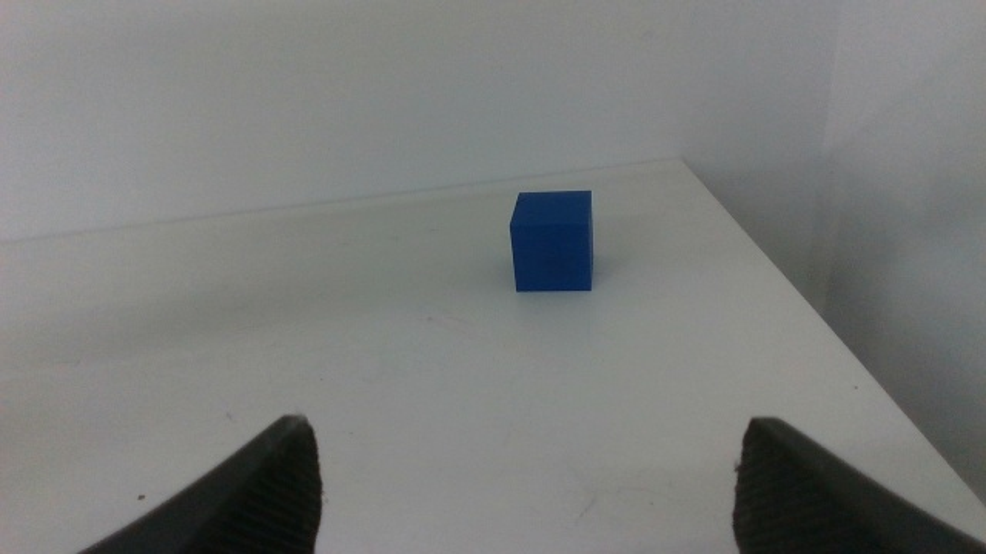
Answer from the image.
[INFO] the blue cube at (552, 240) depth along approach from the gripper tips (inches): 12
